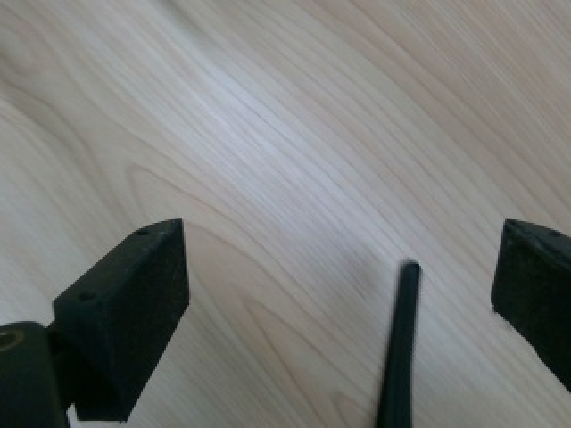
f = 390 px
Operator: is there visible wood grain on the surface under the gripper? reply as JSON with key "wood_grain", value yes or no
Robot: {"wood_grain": "yes"}
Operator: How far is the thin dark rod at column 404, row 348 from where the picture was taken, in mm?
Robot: 149
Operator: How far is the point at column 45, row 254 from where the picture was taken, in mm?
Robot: 147
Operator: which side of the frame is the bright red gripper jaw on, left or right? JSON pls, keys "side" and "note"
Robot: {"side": null, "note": "no red jaw; there's a jaw on each side and both are black"}
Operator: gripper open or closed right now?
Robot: open, jaws apart
